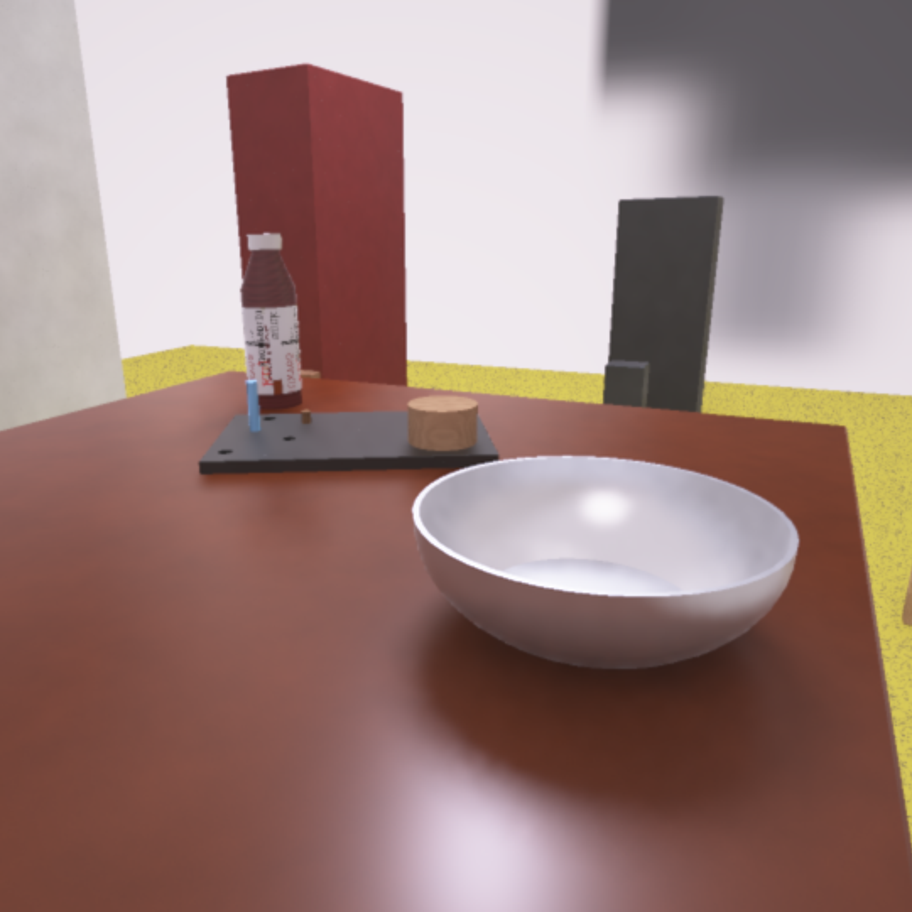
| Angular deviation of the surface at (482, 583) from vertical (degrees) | 4 |
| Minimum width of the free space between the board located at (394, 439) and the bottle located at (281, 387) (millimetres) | 56 |
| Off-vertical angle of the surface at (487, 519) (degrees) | 33 |
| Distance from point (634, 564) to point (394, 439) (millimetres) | 242 |
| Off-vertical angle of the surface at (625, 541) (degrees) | 48 |
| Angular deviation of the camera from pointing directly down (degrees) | 73 |
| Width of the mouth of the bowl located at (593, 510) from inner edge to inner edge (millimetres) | 146 |
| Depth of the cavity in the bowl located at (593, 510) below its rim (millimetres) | 44 |
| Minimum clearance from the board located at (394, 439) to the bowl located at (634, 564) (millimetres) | 136 |
